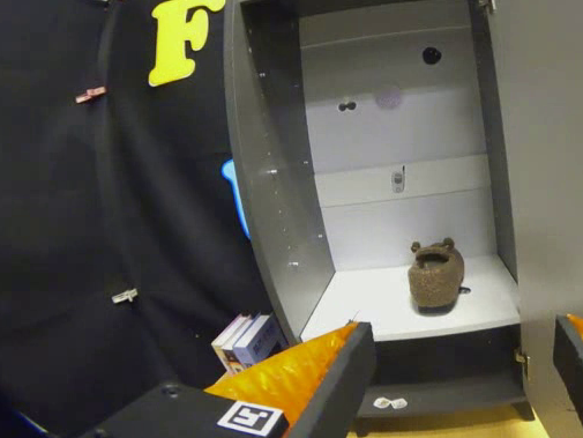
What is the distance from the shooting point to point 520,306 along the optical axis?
457mm

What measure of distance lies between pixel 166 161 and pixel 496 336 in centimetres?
98.4

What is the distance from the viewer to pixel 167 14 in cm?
99.7

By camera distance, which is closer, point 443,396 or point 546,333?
point 546,333

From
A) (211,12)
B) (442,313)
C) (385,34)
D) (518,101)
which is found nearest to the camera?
(518,101)

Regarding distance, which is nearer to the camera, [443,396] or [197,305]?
[443,396]

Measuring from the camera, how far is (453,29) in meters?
0.606

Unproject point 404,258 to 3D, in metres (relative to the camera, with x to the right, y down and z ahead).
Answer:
(0.230, 0.096, 0.761)

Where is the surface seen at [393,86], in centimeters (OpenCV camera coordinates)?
(18.5, -29.6, 67.7)

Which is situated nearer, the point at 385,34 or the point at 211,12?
the point at 385,34

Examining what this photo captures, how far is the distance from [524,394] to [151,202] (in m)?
1.062

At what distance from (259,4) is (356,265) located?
60.3cm

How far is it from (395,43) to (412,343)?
27.99 inches

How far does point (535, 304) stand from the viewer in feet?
1.200

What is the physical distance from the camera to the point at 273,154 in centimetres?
58.7

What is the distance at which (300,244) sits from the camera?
2.144 ft

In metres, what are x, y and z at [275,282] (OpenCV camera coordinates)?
(-0.028, 0.101, 0.538)

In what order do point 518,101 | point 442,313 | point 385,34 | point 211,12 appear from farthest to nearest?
point 211,12 > point 385,34 > point 442,313 > point 518,101

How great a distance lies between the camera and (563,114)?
0.721 feet

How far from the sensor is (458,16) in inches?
23.41

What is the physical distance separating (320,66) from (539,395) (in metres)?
0.773

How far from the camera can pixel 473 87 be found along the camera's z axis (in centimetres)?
62.2

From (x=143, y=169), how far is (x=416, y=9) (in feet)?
2.921
